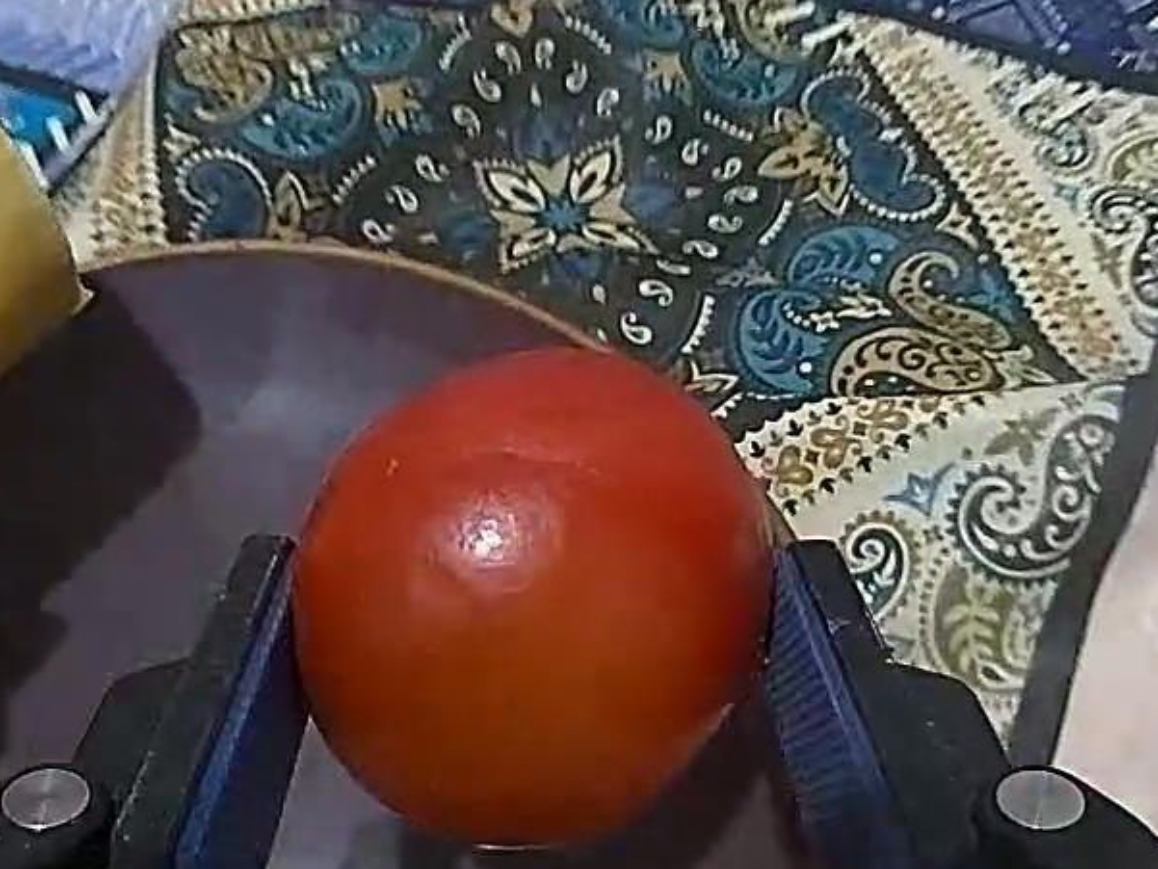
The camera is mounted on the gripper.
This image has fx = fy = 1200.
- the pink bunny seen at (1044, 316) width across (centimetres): Not in view.
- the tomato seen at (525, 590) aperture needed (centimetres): 4.7
